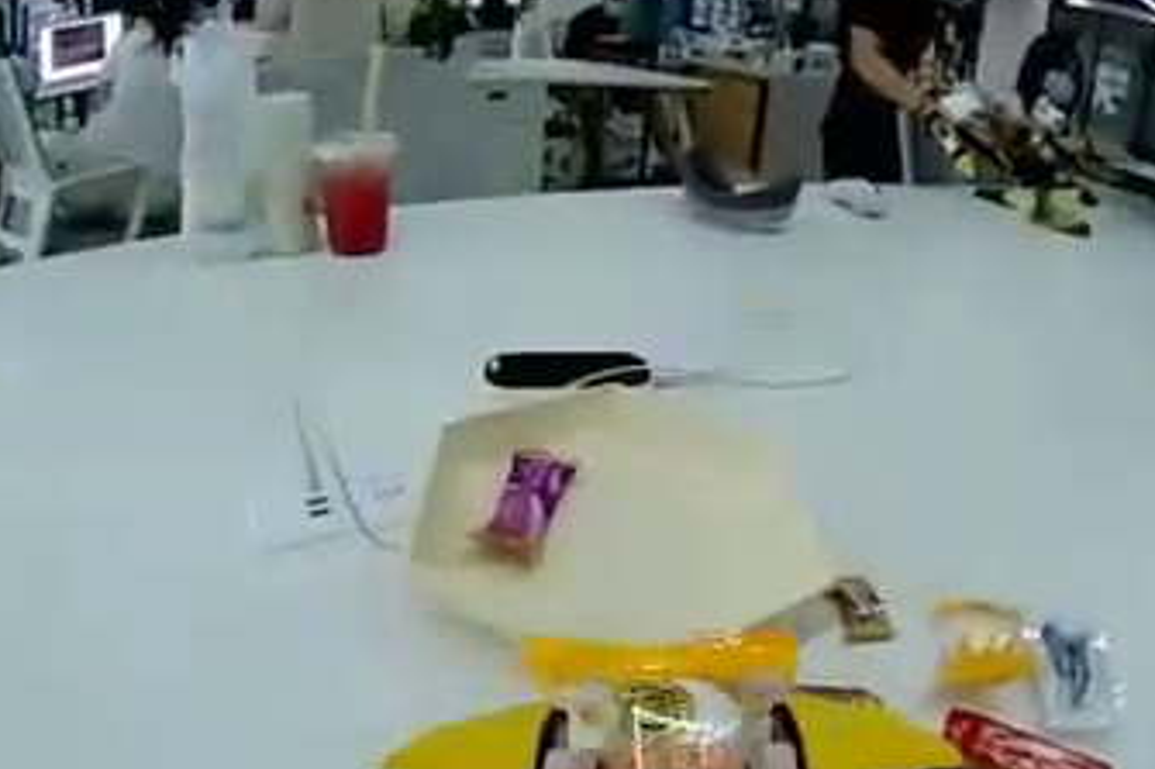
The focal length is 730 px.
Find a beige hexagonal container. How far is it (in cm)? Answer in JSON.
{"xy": [680, 539], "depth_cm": 37.3}
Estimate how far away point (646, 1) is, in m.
3.609
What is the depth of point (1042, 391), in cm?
59.7
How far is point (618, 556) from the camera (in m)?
0.358
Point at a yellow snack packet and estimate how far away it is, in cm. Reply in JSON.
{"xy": [674, 715], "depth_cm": 11.8}
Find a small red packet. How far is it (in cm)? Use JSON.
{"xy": [1011, 756], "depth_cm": 24.7}
